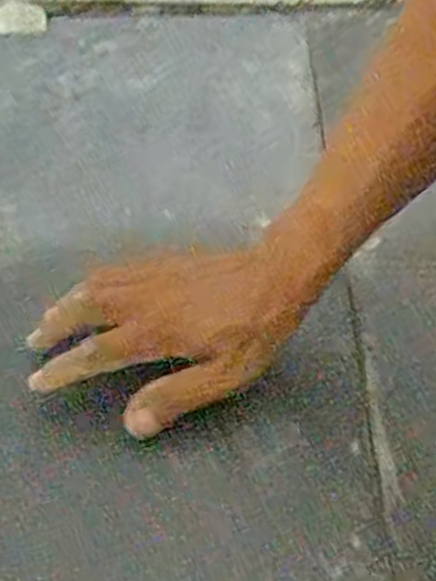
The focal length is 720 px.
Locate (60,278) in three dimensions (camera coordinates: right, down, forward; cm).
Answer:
(-12.0, -0.8, 54.5)

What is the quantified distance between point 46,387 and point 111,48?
47.1 centimetres

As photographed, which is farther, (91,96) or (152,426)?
(91,96)

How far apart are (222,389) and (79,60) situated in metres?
0.468

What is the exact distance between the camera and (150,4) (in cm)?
89.8

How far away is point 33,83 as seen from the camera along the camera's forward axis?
28.55 inches

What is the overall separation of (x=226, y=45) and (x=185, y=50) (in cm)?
4.3

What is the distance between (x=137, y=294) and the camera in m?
0.427

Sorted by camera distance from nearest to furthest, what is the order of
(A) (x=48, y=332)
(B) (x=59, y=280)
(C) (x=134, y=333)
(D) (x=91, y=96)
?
1. (C) (x=134, y=333)
2. (A) (x=48, y=332)
3. (B) (x=59, y=280)
4. (D) (x=91, y=96)

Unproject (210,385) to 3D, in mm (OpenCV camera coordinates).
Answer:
(-4, 55, 412)

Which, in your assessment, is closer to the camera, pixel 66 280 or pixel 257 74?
pixel 66 280

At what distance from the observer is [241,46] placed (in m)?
0.782

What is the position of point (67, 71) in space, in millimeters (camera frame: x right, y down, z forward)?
(-151, -217, 741)

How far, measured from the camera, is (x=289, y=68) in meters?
0.761

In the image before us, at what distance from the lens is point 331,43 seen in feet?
2.542

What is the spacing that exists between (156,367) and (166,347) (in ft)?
0.049

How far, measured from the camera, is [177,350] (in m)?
0.410

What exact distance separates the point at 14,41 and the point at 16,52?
2.8 cm

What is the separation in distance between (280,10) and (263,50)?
13.2cm

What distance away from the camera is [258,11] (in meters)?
0.886

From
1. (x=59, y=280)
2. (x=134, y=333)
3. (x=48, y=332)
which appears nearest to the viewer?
(x=134, y=333)

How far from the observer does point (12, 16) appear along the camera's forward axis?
0.882 m

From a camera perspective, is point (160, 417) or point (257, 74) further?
point (257, 74)
